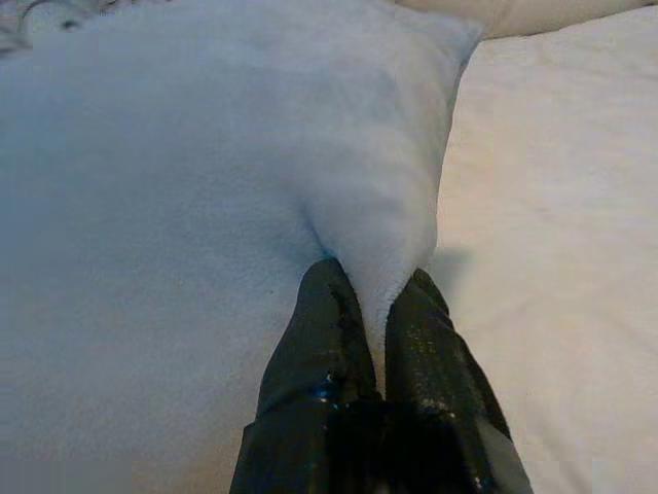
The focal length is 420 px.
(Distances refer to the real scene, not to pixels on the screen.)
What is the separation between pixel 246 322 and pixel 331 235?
0.028 m

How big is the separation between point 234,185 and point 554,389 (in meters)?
0.271

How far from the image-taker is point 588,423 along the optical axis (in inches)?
10.34

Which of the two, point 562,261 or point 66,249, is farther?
point 562,261

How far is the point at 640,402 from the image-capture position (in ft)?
0.865

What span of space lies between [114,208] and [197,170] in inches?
1.01

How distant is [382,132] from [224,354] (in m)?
0.072

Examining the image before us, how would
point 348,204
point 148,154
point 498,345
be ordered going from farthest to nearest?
point 498,345, point 148,154, point 348,204

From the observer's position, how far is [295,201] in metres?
0.108

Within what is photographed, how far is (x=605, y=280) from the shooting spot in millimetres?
347

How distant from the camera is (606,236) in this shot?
388 mm

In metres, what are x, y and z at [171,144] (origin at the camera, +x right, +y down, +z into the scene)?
(-0.046, -0.030, 0.124)

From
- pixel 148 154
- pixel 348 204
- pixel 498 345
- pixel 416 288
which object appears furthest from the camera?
pixel 498 345

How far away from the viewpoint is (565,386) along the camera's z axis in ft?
0.928

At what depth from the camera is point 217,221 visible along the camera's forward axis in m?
0.112

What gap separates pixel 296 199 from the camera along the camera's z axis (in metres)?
0.108

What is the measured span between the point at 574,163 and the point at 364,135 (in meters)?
0.485

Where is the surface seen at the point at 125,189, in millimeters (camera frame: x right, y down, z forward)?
(-57, -16, 120)

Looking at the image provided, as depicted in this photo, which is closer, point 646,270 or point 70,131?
point 70,131

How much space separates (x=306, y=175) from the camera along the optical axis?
110mm

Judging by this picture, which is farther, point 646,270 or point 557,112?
point 557,112

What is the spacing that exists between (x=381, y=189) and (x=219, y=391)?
0.189 feet

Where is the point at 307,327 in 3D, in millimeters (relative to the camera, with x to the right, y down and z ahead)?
(-3, 14, 70)
